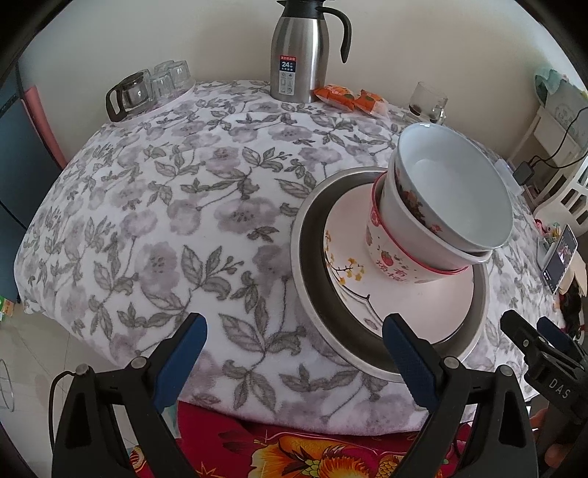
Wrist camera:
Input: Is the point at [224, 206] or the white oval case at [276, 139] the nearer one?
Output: I don't see the white oval case anywhere in the frame.
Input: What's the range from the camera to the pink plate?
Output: about 19.7cm
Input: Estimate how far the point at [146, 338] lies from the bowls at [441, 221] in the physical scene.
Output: about 28.5cm
